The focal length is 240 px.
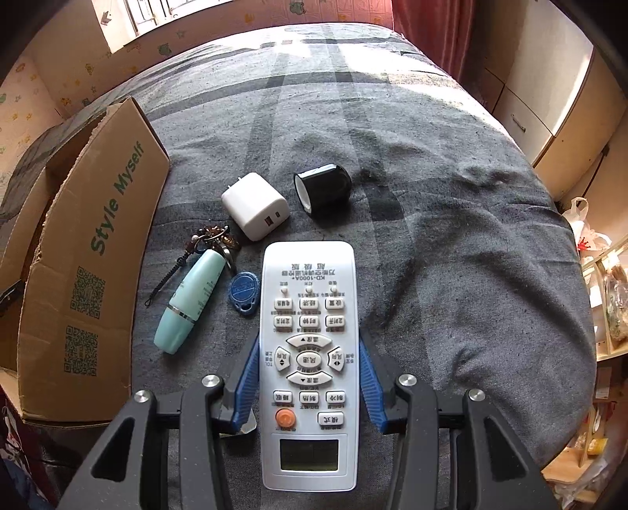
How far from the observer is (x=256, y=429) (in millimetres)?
138

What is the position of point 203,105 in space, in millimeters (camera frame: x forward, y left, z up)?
(313, 182, 286)

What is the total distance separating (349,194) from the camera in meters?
0.191

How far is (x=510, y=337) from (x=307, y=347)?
0.160m

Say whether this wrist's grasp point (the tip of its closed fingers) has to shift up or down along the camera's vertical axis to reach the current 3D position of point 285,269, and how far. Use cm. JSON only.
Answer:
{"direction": "up", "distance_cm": 3.8}

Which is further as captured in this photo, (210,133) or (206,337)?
(210,133)

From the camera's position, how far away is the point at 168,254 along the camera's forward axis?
0.657ft

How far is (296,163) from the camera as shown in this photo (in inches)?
8.77

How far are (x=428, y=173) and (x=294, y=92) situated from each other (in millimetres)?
245

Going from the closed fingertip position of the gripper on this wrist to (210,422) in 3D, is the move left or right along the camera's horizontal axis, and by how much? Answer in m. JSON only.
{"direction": "left", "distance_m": 0.031}

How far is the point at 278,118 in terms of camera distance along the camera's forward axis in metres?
0.265

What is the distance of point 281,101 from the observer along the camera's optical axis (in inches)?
11.26

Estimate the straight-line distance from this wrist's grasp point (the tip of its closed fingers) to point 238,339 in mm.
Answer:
64

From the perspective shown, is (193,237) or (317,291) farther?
(193,237)

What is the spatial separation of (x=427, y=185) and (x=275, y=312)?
183 mm

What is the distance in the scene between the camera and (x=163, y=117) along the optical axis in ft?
1.053

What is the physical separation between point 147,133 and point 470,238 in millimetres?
339

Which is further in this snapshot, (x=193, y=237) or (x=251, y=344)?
(x=193, y=237)

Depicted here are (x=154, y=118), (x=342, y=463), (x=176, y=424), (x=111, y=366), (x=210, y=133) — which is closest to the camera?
(x=176, y=424)

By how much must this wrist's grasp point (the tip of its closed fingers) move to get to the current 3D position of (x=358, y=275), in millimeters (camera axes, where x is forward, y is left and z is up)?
(41, -34, 34)

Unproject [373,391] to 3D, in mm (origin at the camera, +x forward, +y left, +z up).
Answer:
(83, -24, -46)

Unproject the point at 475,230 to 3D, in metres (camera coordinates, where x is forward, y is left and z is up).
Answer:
(0.167, -0.138, 0.035)

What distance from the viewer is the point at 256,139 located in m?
0.251

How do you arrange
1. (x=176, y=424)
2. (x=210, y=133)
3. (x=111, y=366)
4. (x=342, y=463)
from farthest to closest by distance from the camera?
(x=210, y=133) → (x=111, y=366) → (x=342, y=463) → (x=176, y=424)

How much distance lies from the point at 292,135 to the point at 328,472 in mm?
297

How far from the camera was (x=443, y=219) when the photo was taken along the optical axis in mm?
176

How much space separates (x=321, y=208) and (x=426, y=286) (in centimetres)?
10.2
